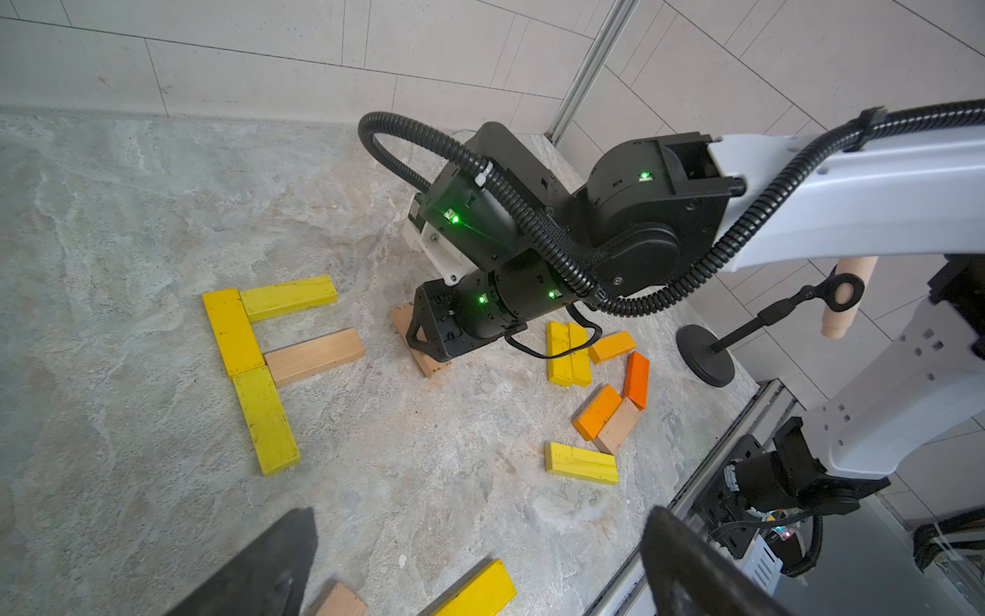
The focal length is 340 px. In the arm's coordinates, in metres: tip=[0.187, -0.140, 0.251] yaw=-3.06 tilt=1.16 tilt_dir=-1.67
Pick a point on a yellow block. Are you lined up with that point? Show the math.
Yellow block: pixel (285, 298)
Where the gripper would land, going straight down: (366, 573)
Offset right in the image ≈ -0.124 m
Offset up in the image ≈ 0.214 m
Image right, in the arm's axes = (cos(yaw), sin(yaw)) = (cos(-3.06), sin(-3.06)) = (-0.997, -0.082)
Image up, in the arm's axes = (-sin(yaw), cos(yaw)) = (0.082, -0.997)
Move = offset right * image right + offset up * image up = -0.124 * (-0.997, -0.082) + 0.214 * (0.082, -0.997) = (0.141, -0.203) m
New position = tip + move = (0.187, -0.140) + (0.141, -0.203) = (0.328, -0.343) m
Length of the move = sqrt(0.141^2 + (-0.203)^2) = 0.247 m
Lined up (within 0.02 m)? 0.247 >= 0.02, so no
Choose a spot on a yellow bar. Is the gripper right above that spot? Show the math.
Yellow bar: pixel (223, 306)
Where the gripper would land, going straight down: (366, 573)
Offset right in the image ≈ -0.168 m
Offset up in the image ≈ 0.189 m
Image right, in the arm's axes = (cos(yaw), sin(yaw)) = (cos(-3.06), sin(-3.06)) = (-0.997, -0.082)
Image up, in the arm's axes = (-sin(yaw), cos(yaw)) = (0.082, -0.997)
Move = offset right * image right + offset up * image up = -0.168 * (-0.997, -0.082) + 0.189 * (0.082, -0.997) = (0.183, -0.175) m
New position = tip + move = (0.187, -0.140) + (0.183, -0.175) = (0.370, -0.315) m
Length of the move = sqrt(0.183^2 + (-0.175)^2) = 0.253 m
Lined up (within 0.02 m)? 0.253 >= 0.02, so no
